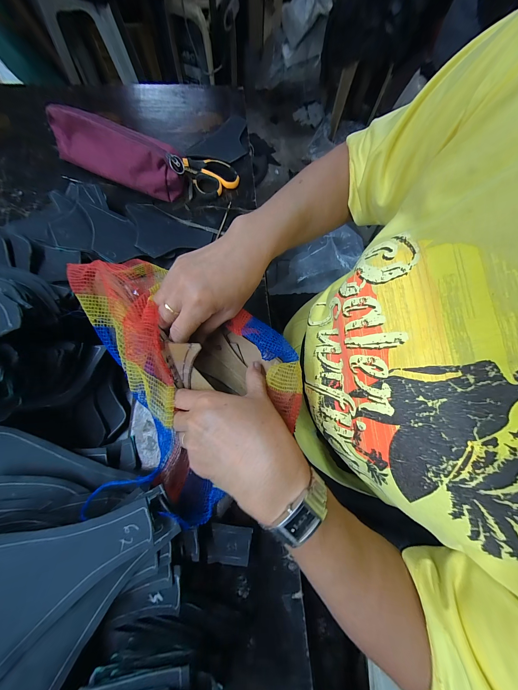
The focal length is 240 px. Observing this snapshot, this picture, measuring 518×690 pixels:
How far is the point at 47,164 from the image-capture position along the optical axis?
42.0cm

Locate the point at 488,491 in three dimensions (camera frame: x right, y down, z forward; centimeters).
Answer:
(13.2, 8.4, 13.6)

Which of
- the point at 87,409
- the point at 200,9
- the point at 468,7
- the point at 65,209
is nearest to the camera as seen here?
the point at 87,409

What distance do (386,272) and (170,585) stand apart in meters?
0.334

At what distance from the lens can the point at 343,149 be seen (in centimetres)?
27.9

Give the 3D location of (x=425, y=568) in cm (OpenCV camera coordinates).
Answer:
(13.5, 18.1, 19.2)

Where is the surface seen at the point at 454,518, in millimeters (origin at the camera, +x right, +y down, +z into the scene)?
(126, 112, 153)

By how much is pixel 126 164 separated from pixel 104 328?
0.301m

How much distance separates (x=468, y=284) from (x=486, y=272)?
10 mm

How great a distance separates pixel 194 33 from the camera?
1278 mm

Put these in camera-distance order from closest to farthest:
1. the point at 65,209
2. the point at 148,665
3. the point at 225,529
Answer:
the point at 148,665
the point at 225,529
the point at 65,209

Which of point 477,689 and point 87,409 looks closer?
point 477,689

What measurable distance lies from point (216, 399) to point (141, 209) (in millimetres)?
371

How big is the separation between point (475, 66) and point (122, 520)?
432 millimetres

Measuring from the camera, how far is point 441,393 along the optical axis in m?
0.160

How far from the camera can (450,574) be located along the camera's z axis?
0.179 metres

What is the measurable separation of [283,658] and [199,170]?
670 millimetres

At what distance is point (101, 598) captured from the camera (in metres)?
0.191

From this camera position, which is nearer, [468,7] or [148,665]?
[148,665]

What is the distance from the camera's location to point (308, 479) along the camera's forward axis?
6.74 inches

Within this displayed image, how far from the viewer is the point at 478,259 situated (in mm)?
151

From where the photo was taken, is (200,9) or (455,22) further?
(200,9)

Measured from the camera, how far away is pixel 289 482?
0.165 meters
